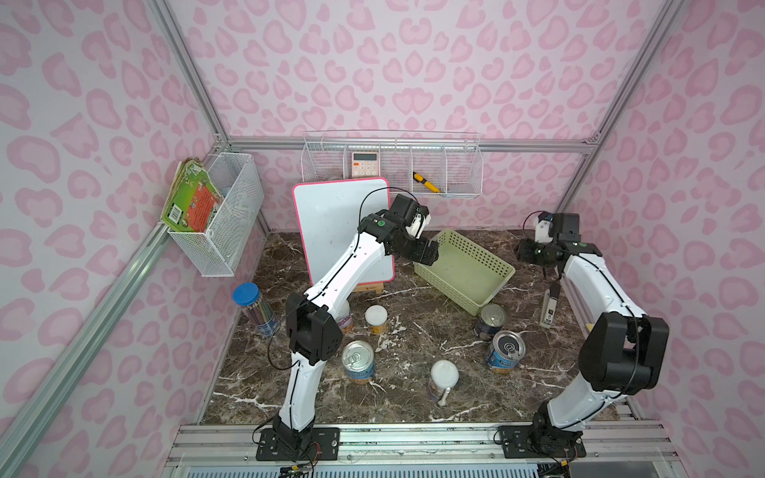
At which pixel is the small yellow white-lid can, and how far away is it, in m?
(376, 316), 0.907 m
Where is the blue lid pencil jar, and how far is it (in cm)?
(247, 296), 80.0 cm
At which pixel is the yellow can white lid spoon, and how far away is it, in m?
(444, 373), 0.733 m
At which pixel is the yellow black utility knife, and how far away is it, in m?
(419, 178), 1.003 m
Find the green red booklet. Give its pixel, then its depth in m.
(194, 200), 0.749 m
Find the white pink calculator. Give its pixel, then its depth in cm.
(363, 164), 97.0 cm
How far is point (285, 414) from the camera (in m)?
0.634
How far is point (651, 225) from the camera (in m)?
0.802
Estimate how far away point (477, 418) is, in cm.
78.8
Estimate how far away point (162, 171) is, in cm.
73.2
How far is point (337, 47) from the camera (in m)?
0.788
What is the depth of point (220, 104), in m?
0.883
